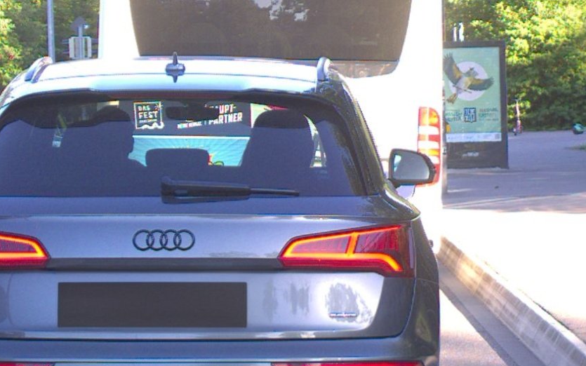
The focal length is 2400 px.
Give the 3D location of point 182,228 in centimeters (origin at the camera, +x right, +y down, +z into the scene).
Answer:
(-36, 15, 775)

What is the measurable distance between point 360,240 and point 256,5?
9.51 metres

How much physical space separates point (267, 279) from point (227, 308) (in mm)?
158

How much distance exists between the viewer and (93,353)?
7654 millimetres

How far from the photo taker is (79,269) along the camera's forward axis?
7654mm

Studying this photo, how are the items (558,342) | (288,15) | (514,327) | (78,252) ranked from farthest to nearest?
(288,15) → (514,327) → (558,342) → (78,252)

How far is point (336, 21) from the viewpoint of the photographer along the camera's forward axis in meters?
17.2

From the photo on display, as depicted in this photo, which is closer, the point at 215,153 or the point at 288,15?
the point at 215,153

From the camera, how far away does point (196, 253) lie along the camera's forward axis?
769 centimetres

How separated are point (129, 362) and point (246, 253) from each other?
1.68ft

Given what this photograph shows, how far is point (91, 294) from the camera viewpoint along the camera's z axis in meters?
7.48

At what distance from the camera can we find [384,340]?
7.69 meters

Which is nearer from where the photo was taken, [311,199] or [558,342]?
[311,199]

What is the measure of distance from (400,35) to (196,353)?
384 inches

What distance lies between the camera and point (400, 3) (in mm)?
17198

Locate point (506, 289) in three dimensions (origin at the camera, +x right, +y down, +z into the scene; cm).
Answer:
(159, 79, 1794)

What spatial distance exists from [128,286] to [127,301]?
0.05 m

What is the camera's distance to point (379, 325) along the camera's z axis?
776 centimetres

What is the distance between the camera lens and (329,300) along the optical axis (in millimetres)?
7768

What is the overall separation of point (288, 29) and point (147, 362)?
9.62 meters

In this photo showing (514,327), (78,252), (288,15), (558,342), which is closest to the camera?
(78,252)

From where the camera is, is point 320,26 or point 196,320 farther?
point 320,26

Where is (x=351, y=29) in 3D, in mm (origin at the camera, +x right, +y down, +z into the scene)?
(421, -1089, 17157)
